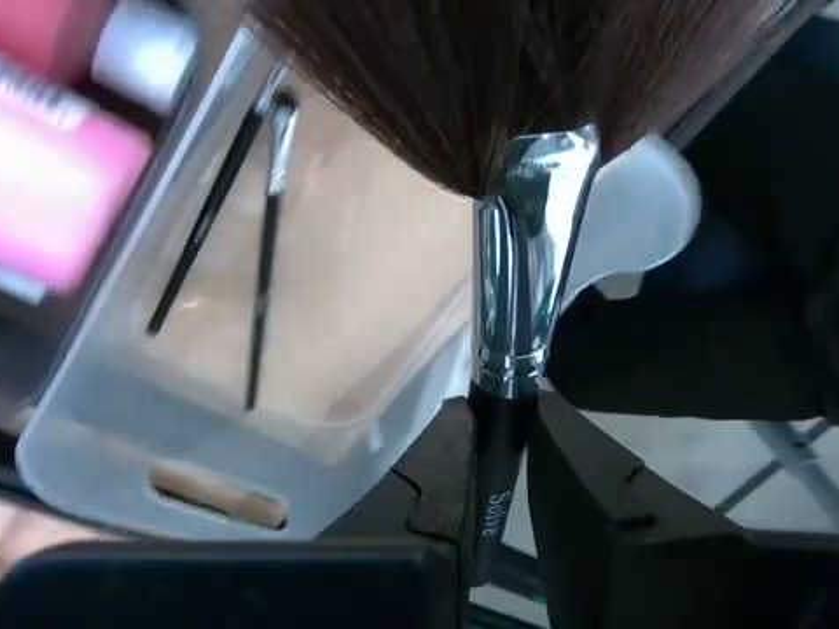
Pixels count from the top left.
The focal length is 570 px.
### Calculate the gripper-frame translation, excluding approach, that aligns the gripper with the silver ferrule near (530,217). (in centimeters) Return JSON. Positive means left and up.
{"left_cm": -0.3, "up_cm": 4.1}

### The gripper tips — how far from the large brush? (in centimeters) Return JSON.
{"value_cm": 6.1}

